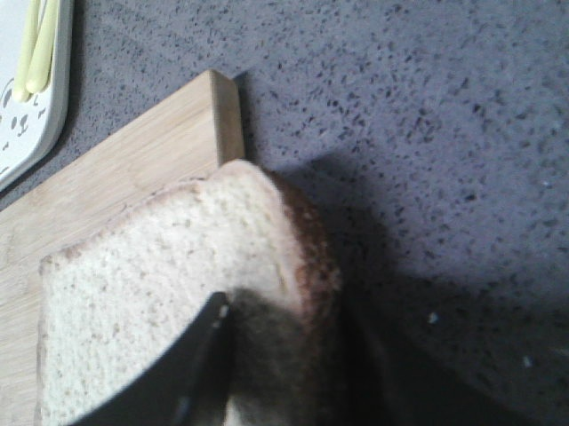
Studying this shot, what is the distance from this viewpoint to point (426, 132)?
5.41 inches

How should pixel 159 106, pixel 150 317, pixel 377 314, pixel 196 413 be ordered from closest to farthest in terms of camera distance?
1. pixel 196 413
2. pixel 377 314
3. pixel 150 317
4. pixel 159 106

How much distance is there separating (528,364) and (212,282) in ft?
0.281

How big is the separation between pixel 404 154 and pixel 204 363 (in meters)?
0.091

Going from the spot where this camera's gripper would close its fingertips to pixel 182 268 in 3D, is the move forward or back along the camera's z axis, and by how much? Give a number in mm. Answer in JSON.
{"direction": "forward", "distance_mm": 25}

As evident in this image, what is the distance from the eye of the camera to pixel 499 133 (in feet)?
0.407

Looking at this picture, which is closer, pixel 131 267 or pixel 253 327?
pixel 253 327

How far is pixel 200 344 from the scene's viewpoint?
8.6cm

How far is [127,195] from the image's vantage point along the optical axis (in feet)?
0.663

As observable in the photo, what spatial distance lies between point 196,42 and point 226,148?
0.083m

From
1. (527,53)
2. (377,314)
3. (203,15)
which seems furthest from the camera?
(203,15)

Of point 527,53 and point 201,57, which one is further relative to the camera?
point 201,57

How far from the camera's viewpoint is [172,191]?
0.503 feet

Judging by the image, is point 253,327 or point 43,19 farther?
point 43,19

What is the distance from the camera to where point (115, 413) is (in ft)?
0.212

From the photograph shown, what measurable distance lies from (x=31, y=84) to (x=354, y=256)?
293mm

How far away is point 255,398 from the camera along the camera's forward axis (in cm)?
10.7

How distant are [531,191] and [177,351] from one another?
9.6 centimetres

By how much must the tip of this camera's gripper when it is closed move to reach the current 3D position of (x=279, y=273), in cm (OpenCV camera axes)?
(-0.4, -1.3, 0.0)

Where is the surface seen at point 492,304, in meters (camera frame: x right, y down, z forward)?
(0.055, 0.027, 0.115)

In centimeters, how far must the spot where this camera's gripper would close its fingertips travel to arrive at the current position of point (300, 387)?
2.0

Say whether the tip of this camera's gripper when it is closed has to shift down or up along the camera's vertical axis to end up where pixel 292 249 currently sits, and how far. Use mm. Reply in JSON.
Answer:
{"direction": "up", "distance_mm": 19}

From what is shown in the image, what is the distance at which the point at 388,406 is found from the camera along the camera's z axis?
0.066 metres

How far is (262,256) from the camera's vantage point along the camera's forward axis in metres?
0.122

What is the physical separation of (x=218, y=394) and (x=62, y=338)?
0.432 ft

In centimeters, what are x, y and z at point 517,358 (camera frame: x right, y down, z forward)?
(5.8, 3.8, 10.9)

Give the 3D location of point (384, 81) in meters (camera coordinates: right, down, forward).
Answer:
(0.035, -0.042, 0.151)
